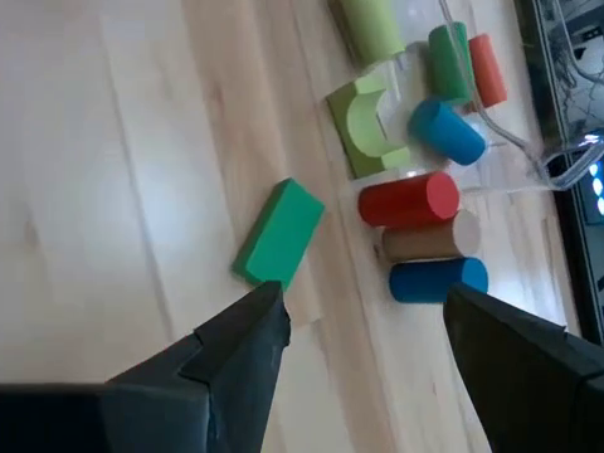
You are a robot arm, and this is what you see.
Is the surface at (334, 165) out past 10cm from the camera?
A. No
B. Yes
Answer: B. Yes
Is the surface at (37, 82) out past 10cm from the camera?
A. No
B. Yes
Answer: B. Yes
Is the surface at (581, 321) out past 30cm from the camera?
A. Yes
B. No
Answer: A. Yes
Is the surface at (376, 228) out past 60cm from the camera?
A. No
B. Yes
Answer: A. No
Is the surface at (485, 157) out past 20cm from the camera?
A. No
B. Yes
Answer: B. Yes
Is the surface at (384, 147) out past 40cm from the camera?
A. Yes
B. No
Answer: B. No
